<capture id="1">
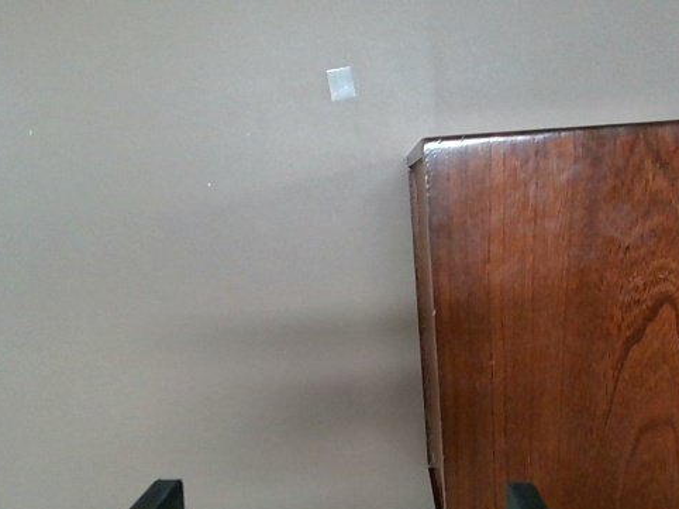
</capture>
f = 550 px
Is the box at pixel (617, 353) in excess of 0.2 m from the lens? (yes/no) yes
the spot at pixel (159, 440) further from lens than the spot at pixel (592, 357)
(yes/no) yes
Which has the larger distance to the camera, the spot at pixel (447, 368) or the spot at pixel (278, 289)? the spot at pixel (278, 289)
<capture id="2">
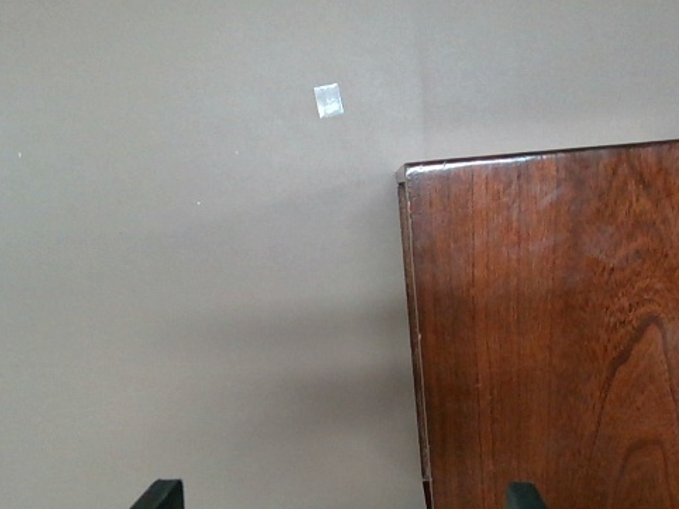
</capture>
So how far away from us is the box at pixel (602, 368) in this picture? 0.351 m
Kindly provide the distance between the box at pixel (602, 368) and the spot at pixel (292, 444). 0.357 m
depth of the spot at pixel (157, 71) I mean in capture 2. 0.557 m
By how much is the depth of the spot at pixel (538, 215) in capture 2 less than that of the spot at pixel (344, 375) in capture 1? 0.239 m
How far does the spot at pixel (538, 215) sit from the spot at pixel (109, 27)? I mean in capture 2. 0.451 m
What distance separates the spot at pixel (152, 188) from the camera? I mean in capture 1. 0.573 m
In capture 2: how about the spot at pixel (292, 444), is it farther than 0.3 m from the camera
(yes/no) yes
